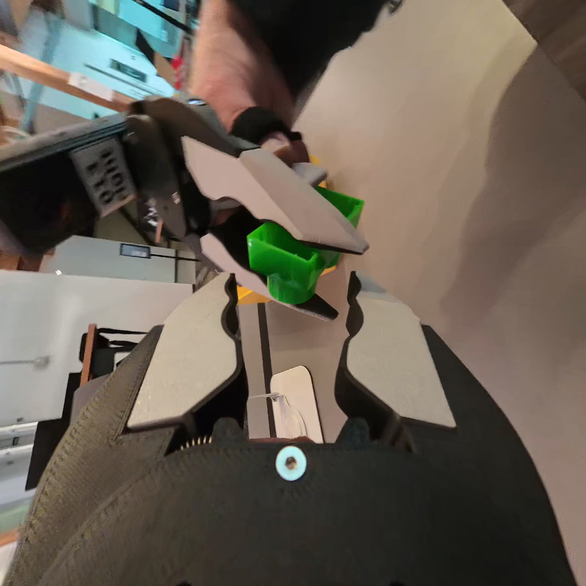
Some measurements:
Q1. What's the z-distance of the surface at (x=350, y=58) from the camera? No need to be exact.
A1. 16 inches

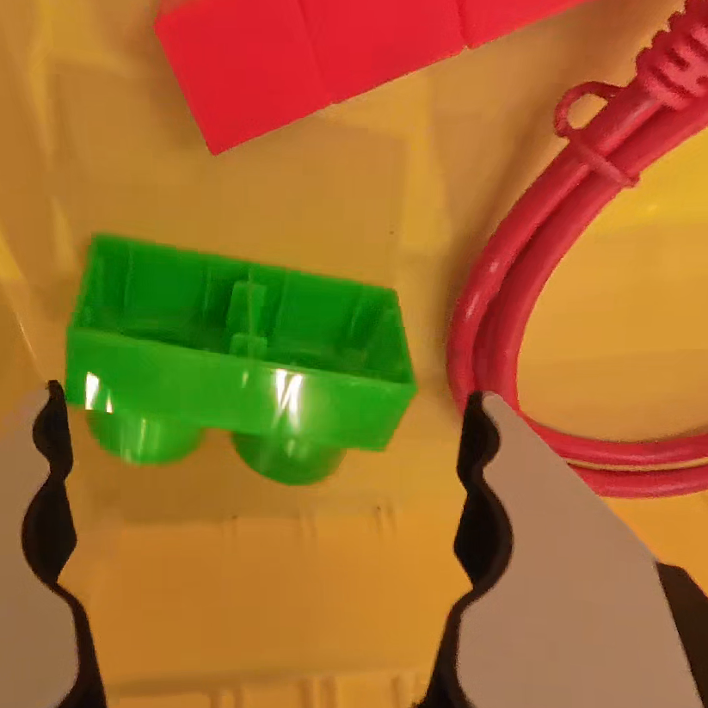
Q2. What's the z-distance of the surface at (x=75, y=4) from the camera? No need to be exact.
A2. 5 inches

